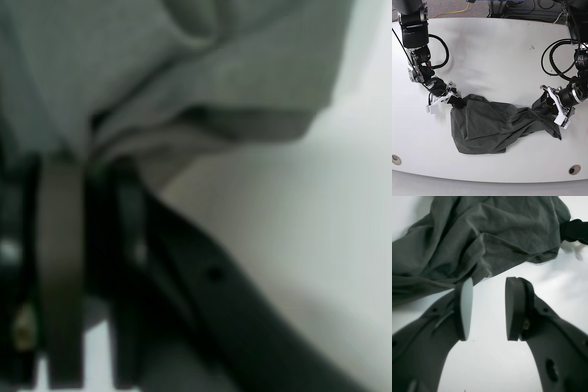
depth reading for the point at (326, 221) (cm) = 11.5
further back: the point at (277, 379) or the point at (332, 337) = point at (332, 337)
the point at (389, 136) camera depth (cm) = 11.1
